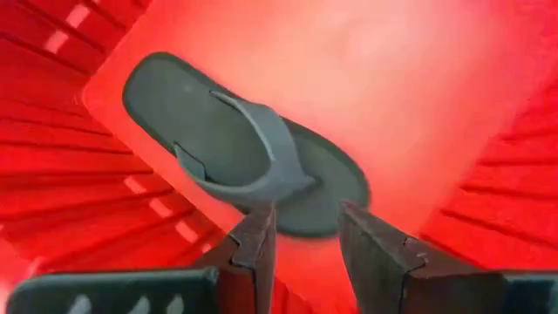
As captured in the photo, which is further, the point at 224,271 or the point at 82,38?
the point at 82,38

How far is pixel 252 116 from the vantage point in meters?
0.249

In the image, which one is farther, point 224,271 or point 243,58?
point 243,58

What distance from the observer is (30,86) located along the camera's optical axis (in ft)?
0.836

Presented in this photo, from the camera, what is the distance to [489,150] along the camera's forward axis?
0.922ft

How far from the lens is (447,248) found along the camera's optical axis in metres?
0.231

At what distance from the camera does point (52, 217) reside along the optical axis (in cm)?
15.3

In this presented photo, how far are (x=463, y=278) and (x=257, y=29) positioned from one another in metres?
0.323

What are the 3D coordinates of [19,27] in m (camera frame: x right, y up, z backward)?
(-0.222, 0.112, -0.237)

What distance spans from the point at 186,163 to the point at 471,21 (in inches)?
13.19

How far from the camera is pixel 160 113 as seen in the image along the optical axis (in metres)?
0.301

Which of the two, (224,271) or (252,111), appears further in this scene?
(252,111)

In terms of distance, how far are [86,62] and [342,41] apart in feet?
0.925

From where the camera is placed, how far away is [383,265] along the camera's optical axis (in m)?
0.069

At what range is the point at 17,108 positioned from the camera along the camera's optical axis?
221 mm

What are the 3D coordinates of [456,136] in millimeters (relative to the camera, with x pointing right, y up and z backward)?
(184, 25, -294)

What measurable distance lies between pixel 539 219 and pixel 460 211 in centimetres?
7.7
